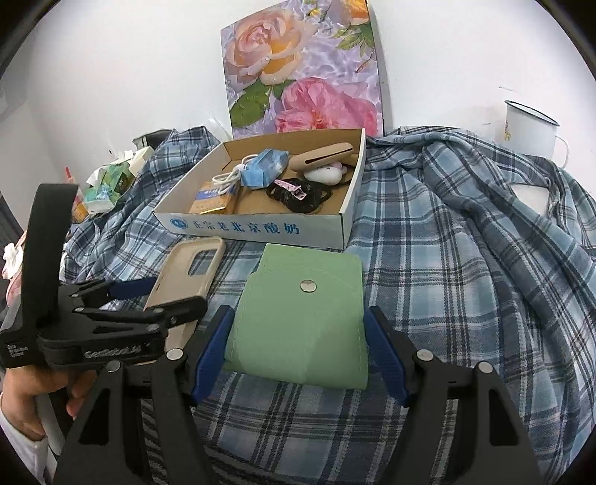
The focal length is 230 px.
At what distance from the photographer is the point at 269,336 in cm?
11.0

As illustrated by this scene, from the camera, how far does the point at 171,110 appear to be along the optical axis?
511 mm

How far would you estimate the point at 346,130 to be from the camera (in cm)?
27.4

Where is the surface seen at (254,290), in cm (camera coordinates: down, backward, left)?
(2.4, -12.8, 2.4)

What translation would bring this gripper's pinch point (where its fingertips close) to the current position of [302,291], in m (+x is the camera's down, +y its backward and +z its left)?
(-0.012, -0.001, -0.002)

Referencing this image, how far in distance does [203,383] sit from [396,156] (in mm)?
299

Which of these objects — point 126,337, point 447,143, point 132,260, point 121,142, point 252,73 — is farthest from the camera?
point 121,142

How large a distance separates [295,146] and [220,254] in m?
0.201

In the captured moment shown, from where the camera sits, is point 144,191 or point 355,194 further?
point 144,191

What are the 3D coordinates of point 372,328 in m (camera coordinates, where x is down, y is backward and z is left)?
(0.038, -0.102, -0.036)

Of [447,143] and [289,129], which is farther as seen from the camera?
[289,129]

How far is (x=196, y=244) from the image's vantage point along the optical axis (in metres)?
0.241

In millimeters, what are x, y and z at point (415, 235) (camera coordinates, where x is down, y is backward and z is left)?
(-12, -180, -102)

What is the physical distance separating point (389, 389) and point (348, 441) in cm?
5.2

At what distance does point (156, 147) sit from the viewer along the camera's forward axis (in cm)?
54.4

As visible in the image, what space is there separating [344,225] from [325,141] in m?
0.186

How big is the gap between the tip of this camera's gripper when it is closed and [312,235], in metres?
0.075

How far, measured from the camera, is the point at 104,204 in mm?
387

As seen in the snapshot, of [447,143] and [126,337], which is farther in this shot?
[447,143]

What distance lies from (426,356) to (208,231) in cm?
22.7

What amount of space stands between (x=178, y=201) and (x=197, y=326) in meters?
0.194

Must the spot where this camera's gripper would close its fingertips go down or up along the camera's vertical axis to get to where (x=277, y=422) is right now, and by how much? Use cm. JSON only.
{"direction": "down", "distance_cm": 6.4}

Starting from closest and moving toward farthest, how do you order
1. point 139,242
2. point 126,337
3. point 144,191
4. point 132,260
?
point 126,337 < point 132,260 < point 139,242 < point 144,191

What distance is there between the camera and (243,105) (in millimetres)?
370

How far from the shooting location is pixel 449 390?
0.185 ft

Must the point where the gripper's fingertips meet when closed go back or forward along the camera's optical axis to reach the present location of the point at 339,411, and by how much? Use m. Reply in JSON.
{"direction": "back", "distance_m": 0.026}

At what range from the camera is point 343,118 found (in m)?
0.308
